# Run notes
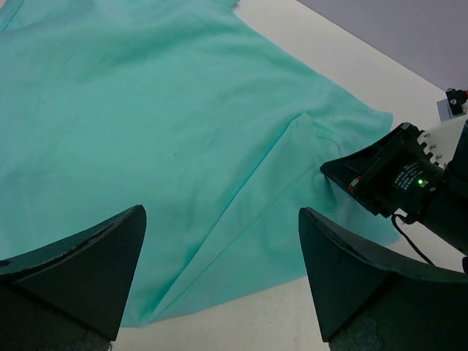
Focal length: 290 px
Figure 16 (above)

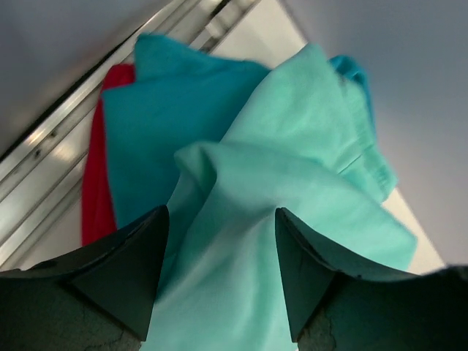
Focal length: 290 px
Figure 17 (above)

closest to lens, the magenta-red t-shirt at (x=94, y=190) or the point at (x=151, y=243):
The point at (x=151, y=243).
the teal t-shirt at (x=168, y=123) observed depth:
0.185 m.
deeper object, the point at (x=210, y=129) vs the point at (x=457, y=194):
The point at (x=457, y=194).
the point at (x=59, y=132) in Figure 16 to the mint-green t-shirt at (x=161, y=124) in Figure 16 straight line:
0.099 m.
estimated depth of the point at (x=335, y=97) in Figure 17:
0.192 m.
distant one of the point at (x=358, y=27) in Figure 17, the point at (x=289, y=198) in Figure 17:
The point at (x=358, y=27) in Figure 17.
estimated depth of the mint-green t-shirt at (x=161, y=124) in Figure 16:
0.315 m.
